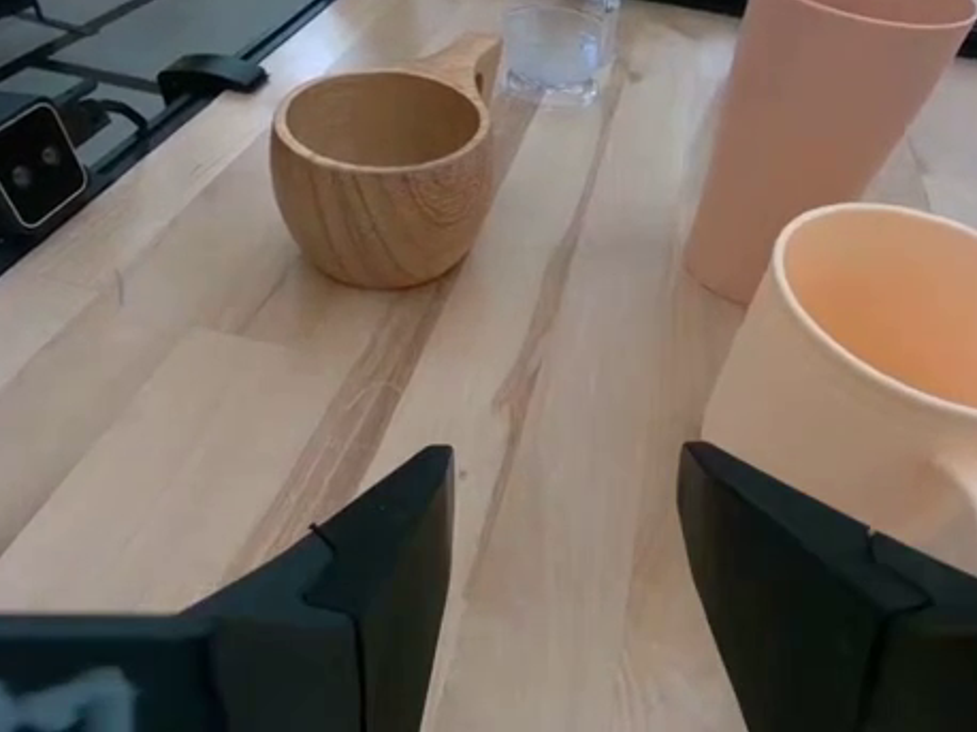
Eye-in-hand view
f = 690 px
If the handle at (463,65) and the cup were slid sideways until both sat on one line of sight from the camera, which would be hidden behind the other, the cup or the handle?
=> the handle
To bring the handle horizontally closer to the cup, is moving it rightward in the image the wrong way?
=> no
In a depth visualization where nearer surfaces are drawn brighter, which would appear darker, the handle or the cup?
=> the handle
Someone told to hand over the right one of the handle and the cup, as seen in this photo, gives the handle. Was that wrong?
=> yes
